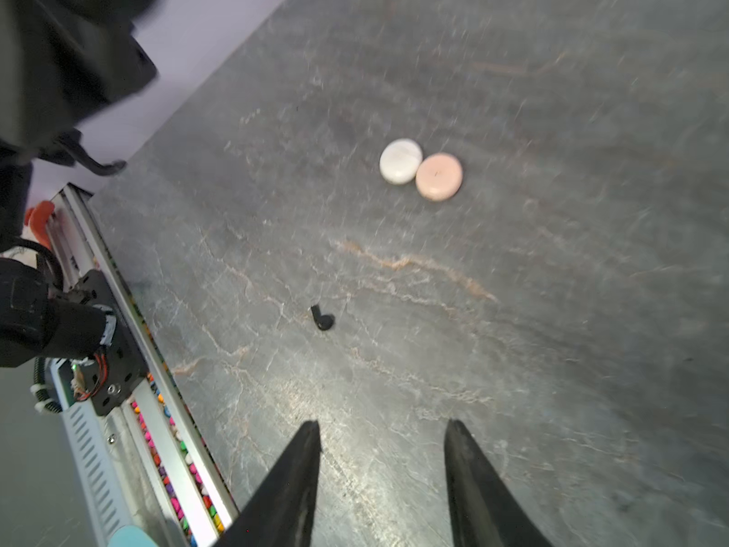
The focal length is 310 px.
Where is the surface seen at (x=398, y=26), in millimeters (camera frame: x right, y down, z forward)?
(51, -340, 441)

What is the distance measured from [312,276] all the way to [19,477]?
0.418m

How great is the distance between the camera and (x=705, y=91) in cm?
27.6

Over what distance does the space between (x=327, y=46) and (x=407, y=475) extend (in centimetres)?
54.5

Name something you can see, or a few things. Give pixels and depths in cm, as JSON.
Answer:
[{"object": "pink round case", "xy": [439, 176], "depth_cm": 32.1}, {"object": "white round case", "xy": [400, 161], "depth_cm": 34.4}]

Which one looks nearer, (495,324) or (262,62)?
(495,324)

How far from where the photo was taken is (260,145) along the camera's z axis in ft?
1.482

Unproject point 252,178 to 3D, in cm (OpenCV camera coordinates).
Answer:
(-15.6, -12.4, 43.5)

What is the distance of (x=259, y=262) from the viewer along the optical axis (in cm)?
38.5

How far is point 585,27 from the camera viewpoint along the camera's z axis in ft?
1.120

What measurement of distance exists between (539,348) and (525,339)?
1.2 cm

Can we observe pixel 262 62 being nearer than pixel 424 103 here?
No

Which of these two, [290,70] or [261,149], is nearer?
[261,149]

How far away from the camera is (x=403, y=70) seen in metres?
0.410

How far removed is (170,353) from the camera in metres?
0.384

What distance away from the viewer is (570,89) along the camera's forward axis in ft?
1.059

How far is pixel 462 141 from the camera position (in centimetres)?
34.6

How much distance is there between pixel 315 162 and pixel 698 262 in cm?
40.0
